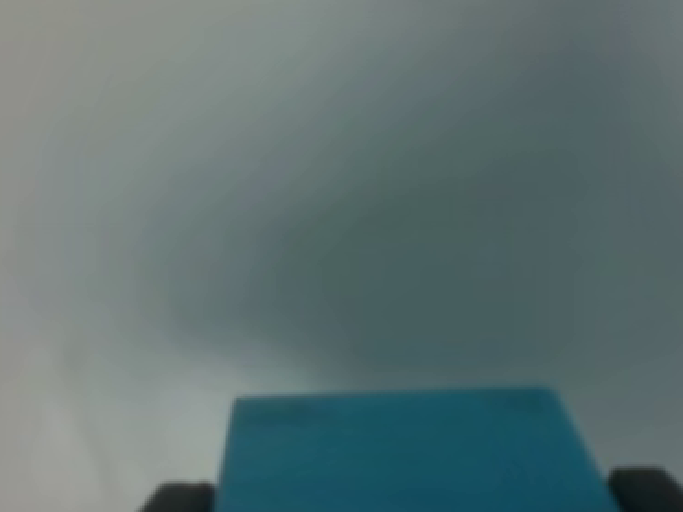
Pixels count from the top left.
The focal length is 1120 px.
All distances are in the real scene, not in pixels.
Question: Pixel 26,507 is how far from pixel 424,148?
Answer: About 4.0 inches.

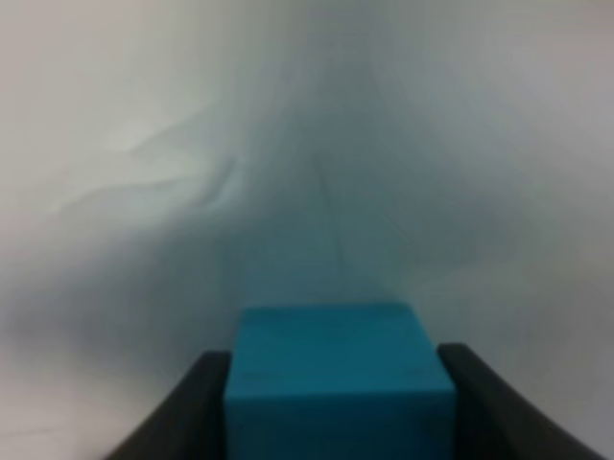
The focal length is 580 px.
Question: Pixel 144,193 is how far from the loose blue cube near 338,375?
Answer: About 2.2 inches.

